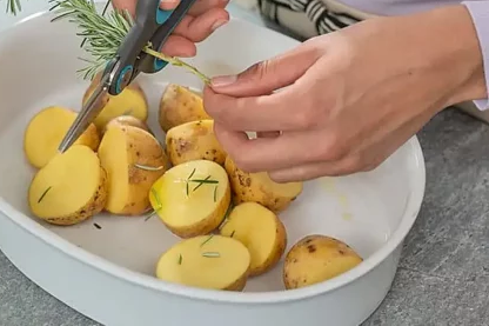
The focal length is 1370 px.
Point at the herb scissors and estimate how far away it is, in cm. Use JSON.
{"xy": [153, 19], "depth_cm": 85.8}
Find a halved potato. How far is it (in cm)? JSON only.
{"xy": [206, 264], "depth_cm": 85.4}
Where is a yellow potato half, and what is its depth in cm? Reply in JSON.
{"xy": [131, 167], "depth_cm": 90.0}
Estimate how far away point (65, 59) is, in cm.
102.5
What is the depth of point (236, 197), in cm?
91.7
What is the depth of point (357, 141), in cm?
83.2
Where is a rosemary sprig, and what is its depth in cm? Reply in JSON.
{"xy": [76, 13], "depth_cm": 90.2}
